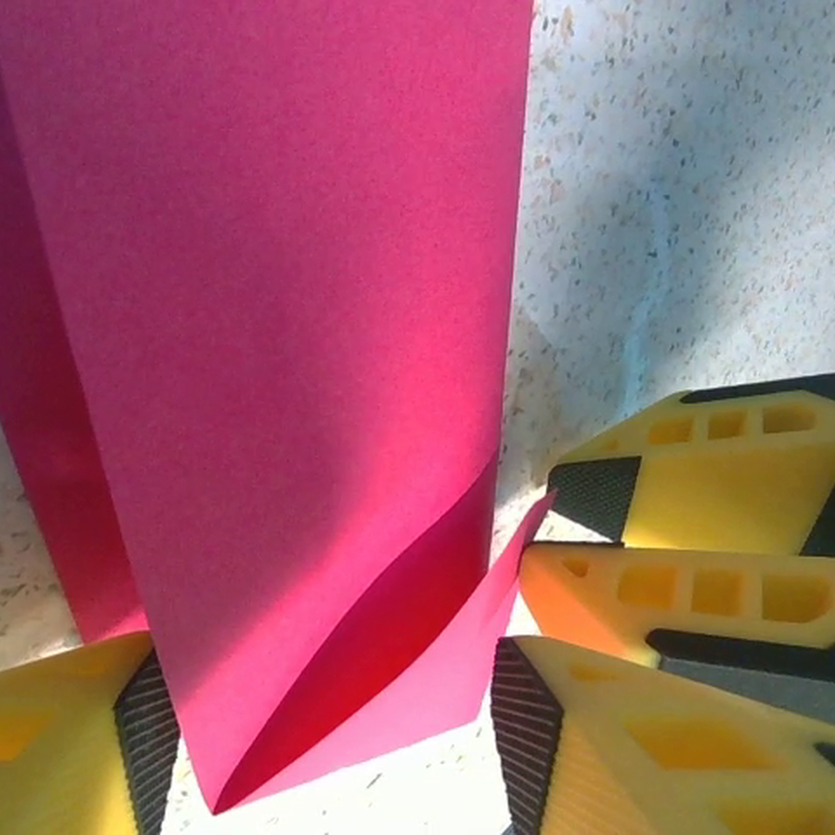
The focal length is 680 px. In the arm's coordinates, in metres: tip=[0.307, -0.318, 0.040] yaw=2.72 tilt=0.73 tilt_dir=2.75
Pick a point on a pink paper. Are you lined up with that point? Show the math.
Pink paper: at (268, 187)
Going straight down, the gripper lands at: (241, 582)
Gap right in the picture ≈ 0.008 m
Gap up in the picture ≈ 0.060 m
Picture right, in the arm's axes = (cos(yaw), sin(yaw)) = (cos(2.72), sin(2.72)) = (-0.912, 0.409)
Picture up, in the arm's axes = (-sin(yaw), cos(yaw)) = (-0.409, -0.912)
Move = gap right · picture right + gap up · picture up = 0.008 · (-0.912, 0.409) + 0.060 · (-0.409, -0.912) = (-0.032, -0.051) m
Target = tip + move = (0.307, -0.318) + (-0.032, -0.051) = (0.275, -0.369) m
Distance to move = √((-0.032)² + (-0.051)²) = 0.060 m
Lined up (within 0.02 m)? 0.060 ≥ 0.02, so no
